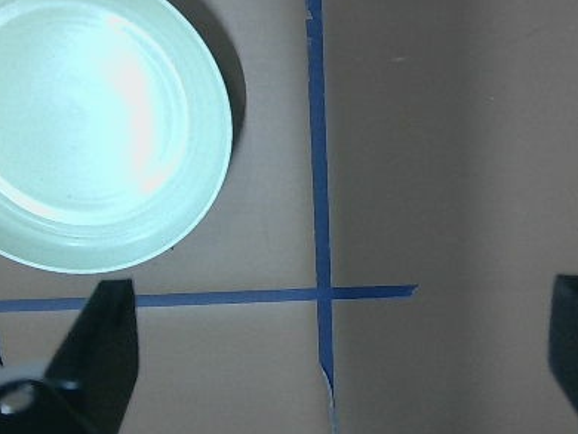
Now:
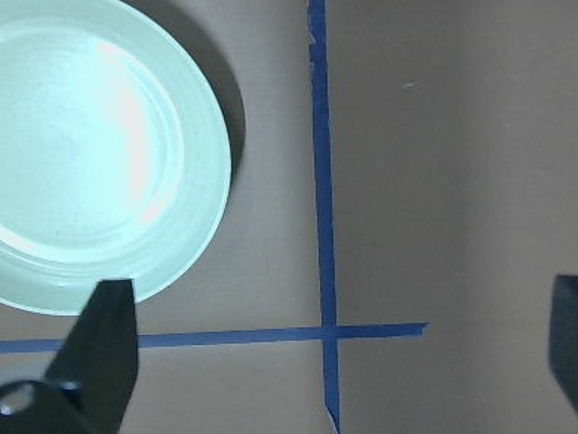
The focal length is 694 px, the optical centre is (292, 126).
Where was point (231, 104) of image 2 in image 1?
[233, 76]
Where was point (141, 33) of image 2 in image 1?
[149, 7]
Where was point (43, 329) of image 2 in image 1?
[54, 289]
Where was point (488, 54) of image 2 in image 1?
[474, 30]
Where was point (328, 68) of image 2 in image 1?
[324, 43]
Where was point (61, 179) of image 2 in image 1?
[73, 146]
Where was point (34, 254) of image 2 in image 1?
[47, 216]
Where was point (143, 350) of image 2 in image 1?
[148, 309]
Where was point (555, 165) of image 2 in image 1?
[537, 136]
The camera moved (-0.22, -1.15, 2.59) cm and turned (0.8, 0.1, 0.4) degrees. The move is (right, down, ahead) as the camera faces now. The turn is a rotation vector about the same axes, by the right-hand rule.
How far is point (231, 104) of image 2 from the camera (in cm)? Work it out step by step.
Match in image 1: (233, 76)
Lens distortion: small
Corrected for the turn = (233, 76) rotated by (-0.8, -0.1, -0.4) degrees = (232, 86)
Shift in y = 86 - 104 = -18 px
Pixels from centre = 86 - 126 = -40 px
Depth = (focal length * move down - pixels from centre * move ahead) / shift = (694 * (-1.15) - (-40) * 2.59) / (-18) = (-798.1 - (-103.6)) / (-18) = -694.5 / (-18) = 38.6 cm
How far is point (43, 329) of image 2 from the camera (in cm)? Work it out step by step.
Match in image 1: (54, 289)
Lens distortion: small
Corrected for the turn = (54, 289) rotated by (-0.8, -0.1, -0.4) degrees = (53, 301)
Shift in y = 301 - 329 = -28 px
Pixels from centre = 301 - 126 = 175 px
Depth = (focal length * move down - pixels from centre * move ahead) / shift = (694 * (-1.15) - 175 * 2.59) / (-28) = (-798.1 - 453.25) / (-28) = -1251.35 / (-28) = 44.7 cm
